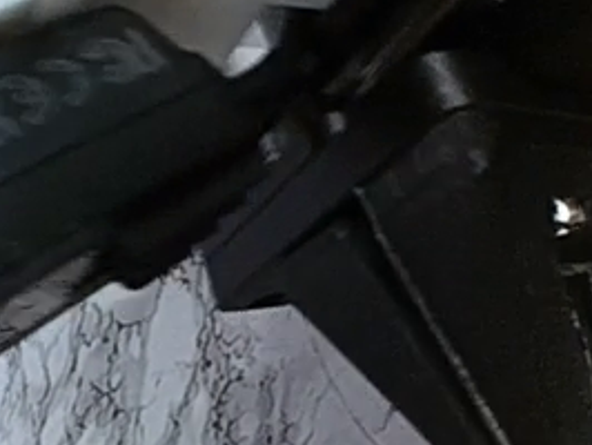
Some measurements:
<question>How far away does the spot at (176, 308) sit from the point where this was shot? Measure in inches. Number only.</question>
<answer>11.8</answer>
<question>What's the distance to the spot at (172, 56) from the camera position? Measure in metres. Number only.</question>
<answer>0.076</answer>
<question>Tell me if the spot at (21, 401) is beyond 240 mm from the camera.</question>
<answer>yes</answer>
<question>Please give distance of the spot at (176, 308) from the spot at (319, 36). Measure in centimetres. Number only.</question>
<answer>20.6</answer>
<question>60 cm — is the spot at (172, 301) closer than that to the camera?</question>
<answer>yes</answer>
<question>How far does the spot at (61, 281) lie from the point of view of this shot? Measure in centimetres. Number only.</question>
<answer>7.2</answer>
